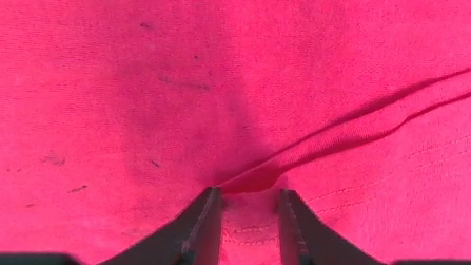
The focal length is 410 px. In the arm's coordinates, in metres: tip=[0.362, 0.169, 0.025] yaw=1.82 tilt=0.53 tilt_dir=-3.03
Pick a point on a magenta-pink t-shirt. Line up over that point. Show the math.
Magenta-pink t-shirt: pixel (233, 35)
Where the gripper would land: (246, 192)
Offset right in the image: about -0.005 m
Offset up in the image: about 0.057 m
Image right, in the arm's axes = (cos(yaw), sin(yaw)) = (cos(1.82), sin(1.82)) = (-0.247, 0.969)
Image up, in the arm's axes = (-sin(yaw), cos(yaw)) = (-0.969, -0.247)
Move = offset right * image right + offset up * image up = -0.005 * (-0.247, 0.969) + 0.057 * (-0.969, -0.247) = (-0.054, -0.019) m
Target = tip + move = (0.362, 0.169) + (-0.054, -0.019) = (0.308, 0.150) m
Distance to move = sqrt((-0.054)^2 + (-0.019)^2) = 0.057 m
Lined up before moving (within 0.02 m)? 0.057 >= 0.02, so no
